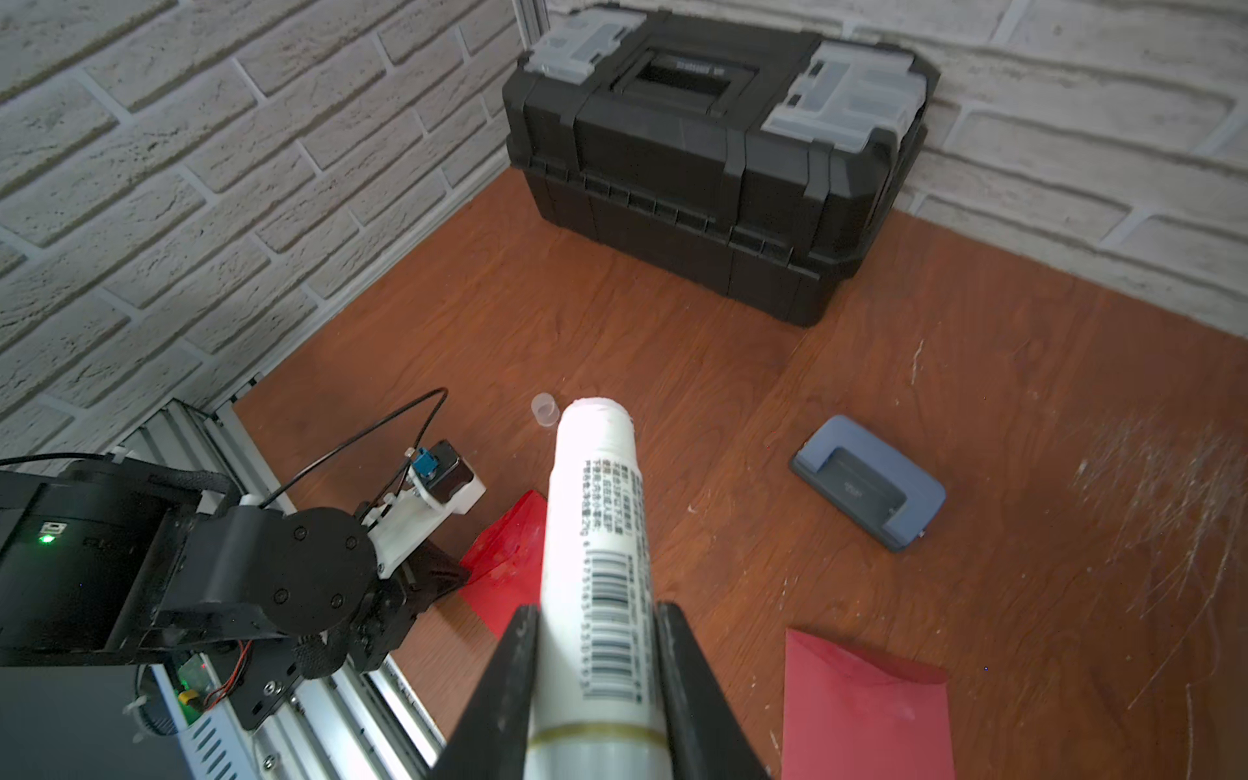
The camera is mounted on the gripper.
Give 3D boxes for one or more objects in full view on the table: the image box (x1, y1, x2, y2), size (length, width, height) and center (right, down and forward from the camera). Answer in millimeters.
blue gray plastic case: [790, 415, 946, 552], [102, 55, 50], [204, 75, 389] mm

